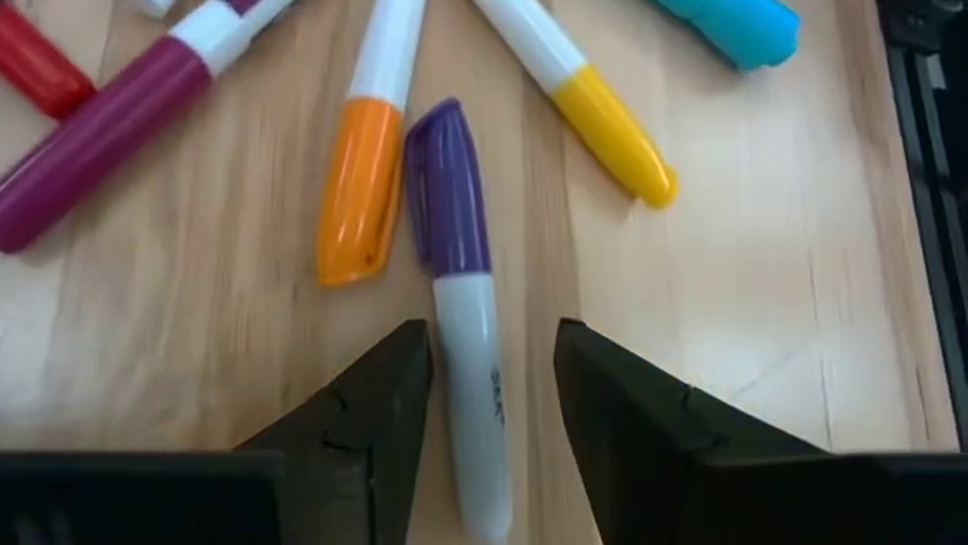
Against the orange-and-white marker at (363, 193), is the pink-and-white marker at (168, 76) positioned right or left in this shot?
left

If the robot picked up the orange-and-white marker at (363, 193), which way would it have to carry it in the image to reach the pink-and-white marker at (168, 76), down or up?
up

